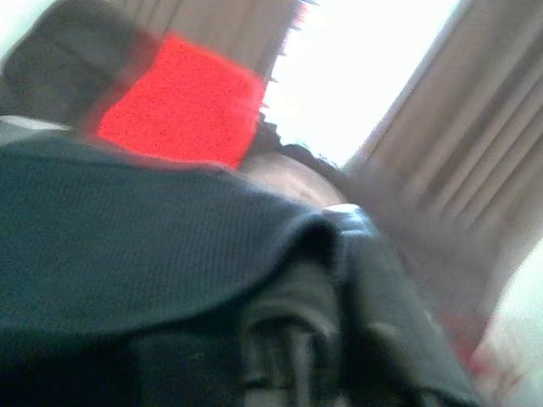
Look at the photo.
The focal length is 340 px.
**closest to cam between the dark fabric at pixel 127,247 and point 123,117?**
dark fabric at pixel 127,247

